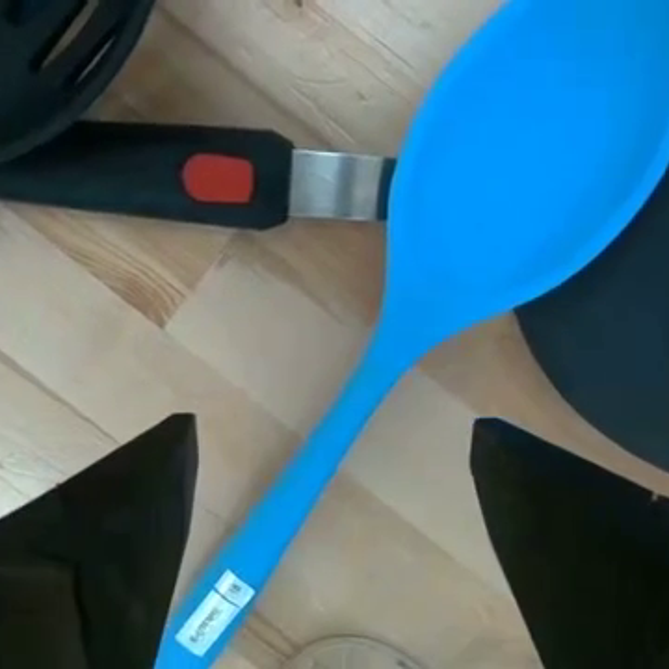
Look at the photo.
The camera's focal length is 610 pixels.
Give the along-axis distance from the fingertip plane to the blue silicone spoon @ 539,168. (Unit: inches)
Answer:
2.1
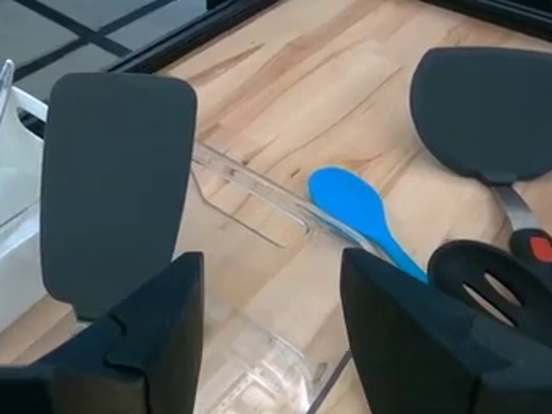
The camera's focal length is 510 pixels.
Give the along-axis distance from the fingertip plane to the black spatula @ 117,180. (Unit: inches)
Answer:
5.6
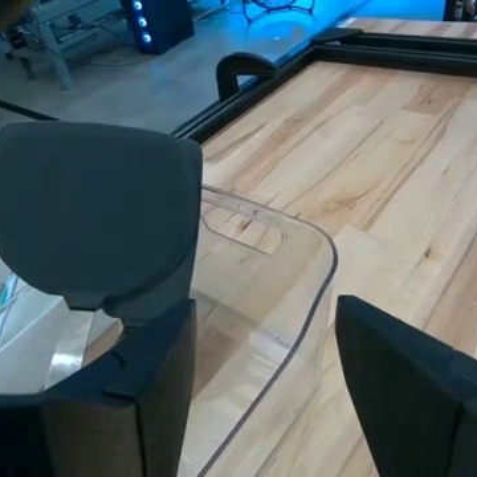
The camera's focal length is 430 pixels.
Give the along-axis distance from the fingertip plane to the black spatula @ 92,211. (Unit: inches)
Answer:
5.9
